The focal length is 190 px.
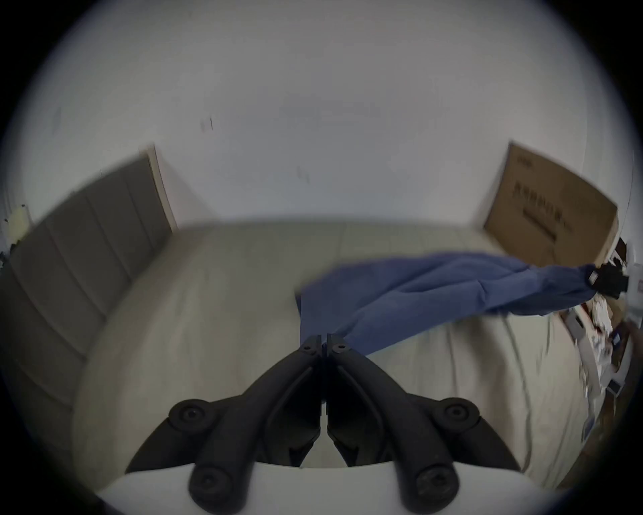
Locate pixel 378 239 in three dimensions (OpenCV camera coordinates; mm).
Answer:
(196, -65, 637)

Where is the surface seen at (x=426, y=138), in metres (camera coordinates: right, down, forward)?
(0.365, -0.420, 0.516)

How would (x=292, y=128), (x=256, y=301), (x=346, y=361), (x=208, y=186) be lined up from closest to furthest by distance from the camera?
(x=346, y=361), (x=256, y=301), (x=292, y=128), (x=208, y=186)

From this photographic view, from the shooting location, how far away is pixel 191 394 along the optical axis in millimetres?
235

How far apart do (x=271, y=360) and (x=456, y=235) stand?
2.782ft

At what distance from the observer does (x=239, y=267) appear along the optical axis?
508mm

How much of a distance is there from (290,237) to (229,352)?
40.7 centimetres

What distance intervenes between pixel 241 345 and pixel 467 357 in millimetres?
485

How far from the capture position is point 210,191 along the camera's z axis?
2.030 ft

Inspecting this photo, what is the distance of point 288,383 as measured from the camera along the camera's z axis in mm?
65

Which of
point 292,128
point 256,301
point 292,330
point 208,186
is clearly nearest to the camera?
point 292,330

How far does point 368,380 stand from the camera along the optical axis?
6.5cm

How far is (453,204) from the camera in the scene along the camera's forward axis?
0.694 m

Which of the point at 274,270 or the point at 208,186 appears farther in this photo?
the point at 208,186

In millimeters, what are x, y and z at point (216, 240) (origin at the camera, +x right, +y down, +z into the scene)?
(-375, -64, 609)

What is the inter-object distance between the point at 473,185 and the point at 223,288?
3.341ft

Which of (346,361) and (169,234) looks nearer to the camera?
(346,361)

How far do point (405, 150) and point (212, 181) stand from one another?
700mm

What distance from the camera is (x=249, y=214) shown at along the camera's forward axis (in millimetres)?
700

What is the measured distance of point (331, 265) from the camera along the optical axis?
0.528 m

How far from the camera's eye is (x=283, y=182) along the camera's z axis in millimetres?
624

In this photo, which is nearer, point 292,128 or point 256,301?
point 256,301

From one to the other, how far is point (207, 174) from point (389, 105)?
2.191ft
